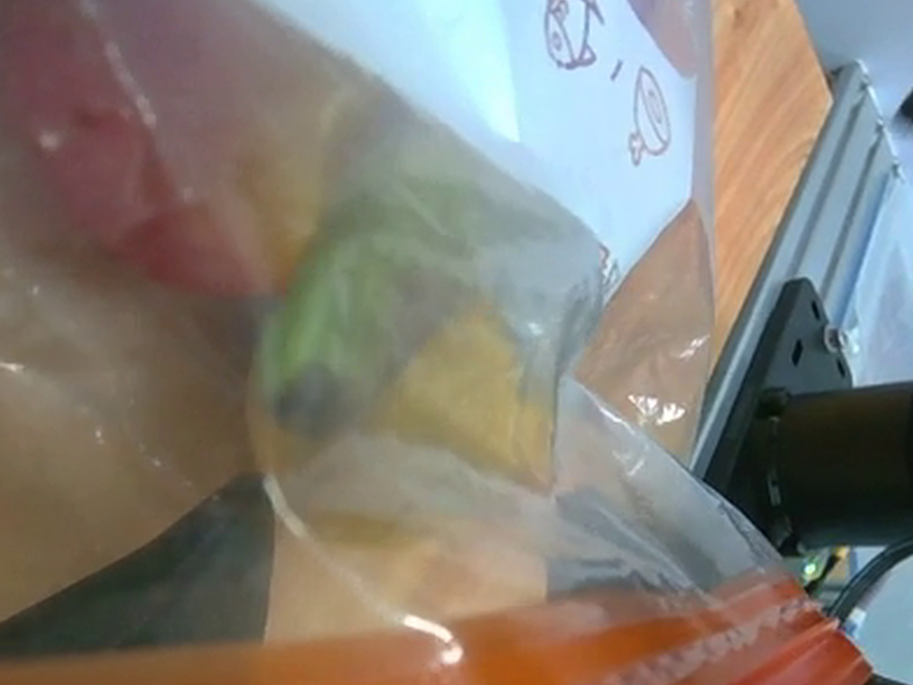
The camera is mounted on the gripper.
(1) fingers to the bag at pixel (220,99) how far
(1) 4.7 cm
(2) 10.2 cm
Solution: (2) 10.2 cm
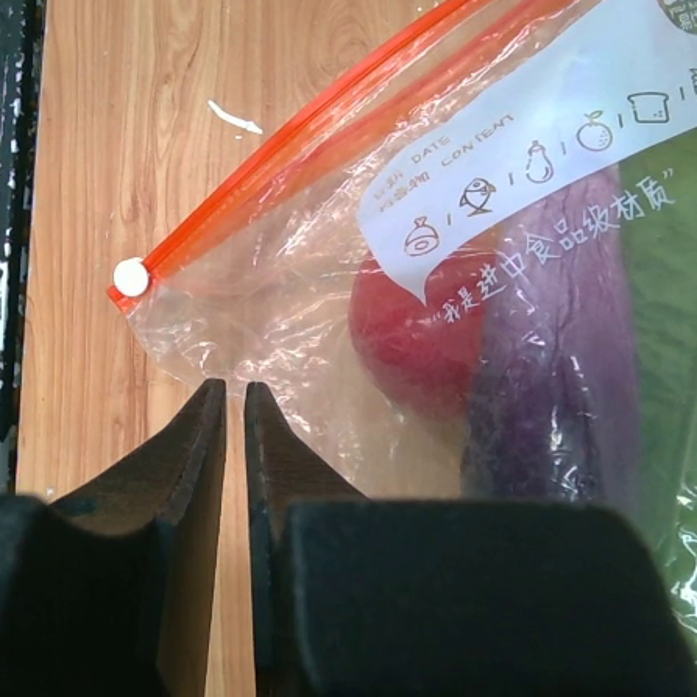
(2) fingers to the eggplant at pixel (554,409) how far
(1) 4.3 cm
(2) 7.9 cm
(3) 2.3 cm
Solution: (2) 7.9 cm
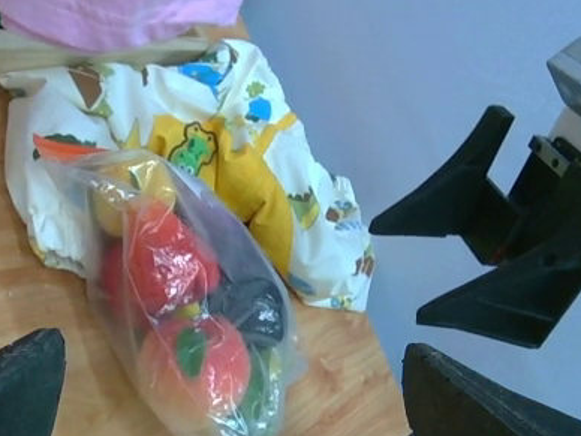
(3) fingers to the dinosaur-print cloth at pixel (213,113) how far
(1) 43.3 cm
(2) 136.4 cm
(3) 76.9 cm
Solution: (1) 43.3 cm
